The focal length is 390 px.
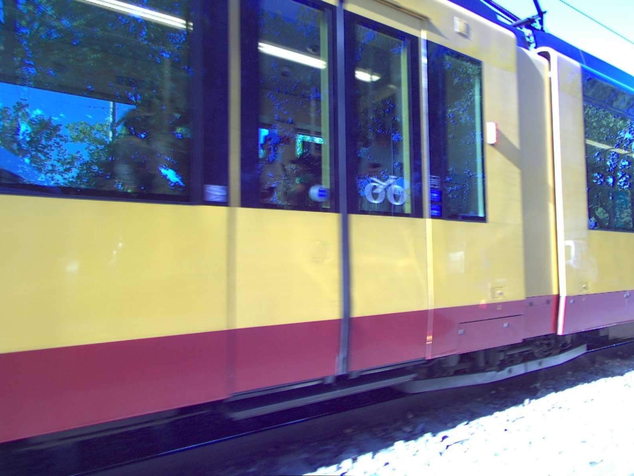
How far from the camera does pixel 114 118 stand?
9.87ft

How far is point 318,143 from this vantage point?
2.49m

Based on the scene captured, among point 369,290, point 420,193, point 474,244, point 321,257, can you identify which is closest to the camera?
point 321,257

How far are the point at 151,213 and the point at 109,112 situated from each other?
4.86 feet

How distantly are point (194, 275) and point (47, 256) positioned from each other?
0.66m

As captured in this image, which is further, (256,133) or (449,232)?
(449,232)

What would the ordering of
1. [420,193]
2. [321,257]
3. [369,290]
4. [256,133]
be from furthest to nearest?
[420,193]
[369,290]
[321,257]
[256,133]

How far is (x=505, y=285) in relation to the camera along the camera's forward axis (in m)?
3.47

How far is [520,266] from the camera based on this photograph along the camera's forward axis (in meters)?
3.68

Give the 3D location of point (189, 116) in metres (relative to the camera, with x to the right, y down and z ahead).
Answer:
(-0.68, -0.62, 2.07)

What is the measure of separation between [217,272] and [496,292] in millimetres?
2454

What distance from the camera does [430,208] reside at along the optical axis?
2985 millimetres

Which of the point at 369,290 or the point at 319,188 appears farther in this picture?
the point at 369,290

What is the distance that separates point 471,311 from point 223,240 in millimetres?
2143

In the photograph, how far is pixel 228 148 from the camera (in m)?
2.19

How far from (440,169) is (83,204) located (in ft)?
7.93

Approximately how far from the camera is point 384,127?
9.73 feet

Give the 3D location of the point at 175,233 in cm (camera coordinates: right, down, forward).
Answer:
(-73, -2, 199)

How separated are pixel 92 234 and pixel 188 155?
0.60 meters

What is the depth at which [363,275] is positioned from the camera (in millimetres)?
2663

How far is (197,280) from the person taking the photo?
6.75 ft

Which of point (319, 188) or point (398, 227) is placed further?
point (398, 227)

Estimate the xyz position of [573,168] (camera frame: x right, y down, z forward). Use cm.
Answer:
(270, -70, 417)
